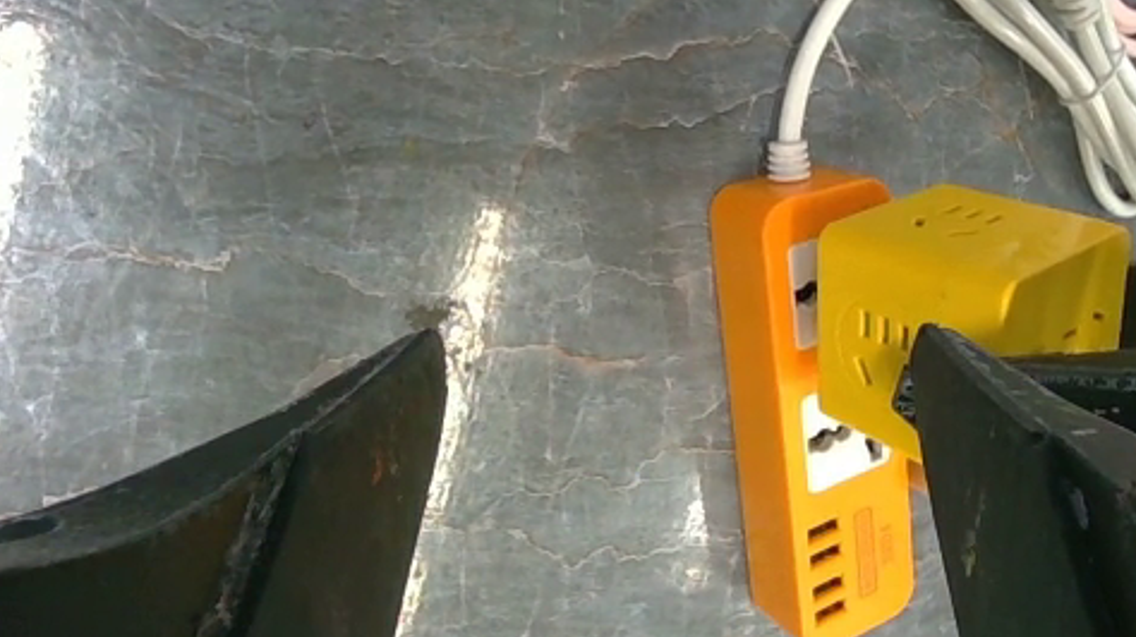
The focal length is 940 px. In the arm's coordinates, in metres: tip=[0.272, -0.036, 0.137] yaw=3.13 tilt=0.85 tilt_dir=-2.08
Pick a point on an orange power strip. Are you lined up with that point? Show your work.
Orange power strip: at (825, 492)
Spot straight below the gripper: (461, 228)
Offset right in the image ≈ 0.106 m
Offset up in the image ≈ -0.091 m
Image right, in the arm's axes = (cos(yaw), sin(yaw)) = (cos(3.13), sin(3.13)) = (-1.000, 0.012)
Image up, in the arm's axes = (-sin(yaw), cos(yaw)) = (-0.012, -1.000)
Move = offset right × image right + offset up × image up = 0.106 × (-1.000, 0.012) + (-0.091) × (-0.012, -1.000) = (-0.105, 0.092) m
Goal = tip + move = (0.272, -0.036) + (-0.105, 0.092) = (0.167, 0.056) m
Distance to move = √((-0.105)² + 0.092²) = 0.140 m
Lined up (within 0.02 m)? 0.140 ≥ 0.02, so no
